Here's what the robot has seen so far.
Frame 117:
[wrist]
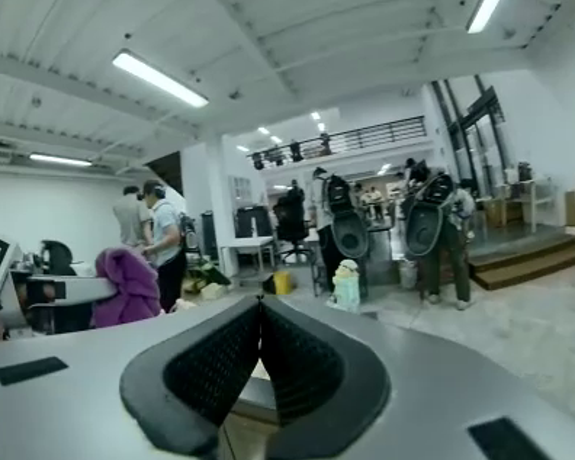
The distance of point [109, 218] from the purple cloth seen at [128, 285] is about 5.44 m.
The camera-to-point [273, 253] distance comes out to 3.51 m.
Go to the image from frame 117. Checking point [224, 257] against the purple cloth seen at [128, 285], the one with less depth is the purple cloth seen at [128, 285].
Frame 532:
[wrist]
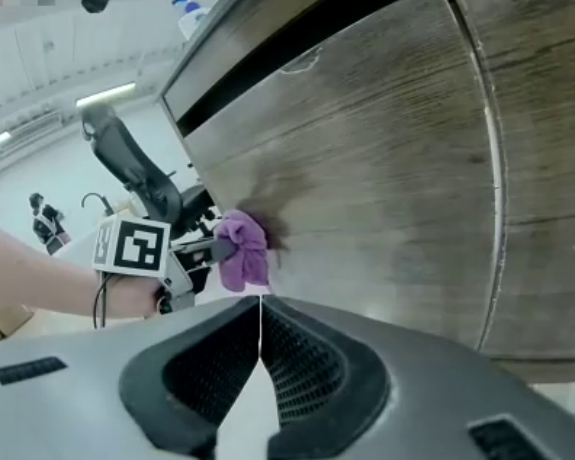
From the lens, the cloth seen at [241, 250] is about 0.34 m away.
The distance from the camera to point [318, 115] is 0.19 m.
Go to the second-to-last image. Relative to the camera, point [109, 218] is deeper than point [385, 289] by 1.33 m.
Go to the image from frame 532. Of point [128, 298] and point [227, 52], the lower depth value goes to point [227, 52].
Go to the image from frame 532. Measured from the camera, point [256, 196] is 0.31 m away.
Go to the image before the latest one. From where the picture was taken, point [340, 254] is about 2.40 m away.
